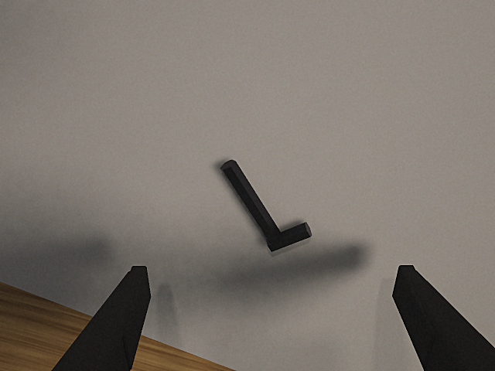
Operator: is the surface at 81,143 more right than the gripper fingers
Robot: No
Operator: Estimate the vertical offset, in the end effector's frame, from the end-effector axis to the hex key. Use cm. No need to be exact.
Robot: Up: 2 centimeters
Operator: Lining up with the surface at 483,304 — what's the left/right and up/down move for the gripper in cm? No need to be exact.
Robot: Right: 9 centimeters; down: 3 centimeters
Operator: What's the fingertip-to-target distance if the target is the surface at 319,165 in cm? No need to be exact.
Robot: 5 centimeters
